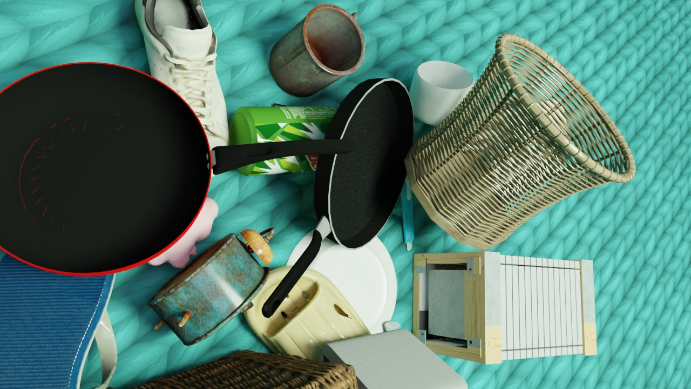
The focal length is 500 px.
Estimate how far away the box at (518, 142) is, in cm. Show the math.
Edge pixels: (461, 161), (576, 161)
True size ≈ 19.0 cm
Apparent size = 576 − 461 = 115 px
Depth = focal length × true size / apparent size = 500 × 19.0 / 115 = 82.6 cm
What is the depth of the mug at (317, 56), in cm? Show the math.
Edge pixels: (271, 74), (359, 25)
True size ≈ 13.3 cm
Apparent size = √((359 − 271)² + (74 − 25)²) = 101 px
Depth = focal length × true size / apparent size = 500 × 13.3 / 101 = 65.8 cm
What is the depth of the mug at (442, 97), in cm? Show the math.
Edge pixels: (435, 60), (435, 125)
True size ≈ 10.2 cm
Apparent size = 125 − 60 = 65 px
Depth = focal length × true size / apparent size = 500 × 10.2 / 65 = 78.5 cm
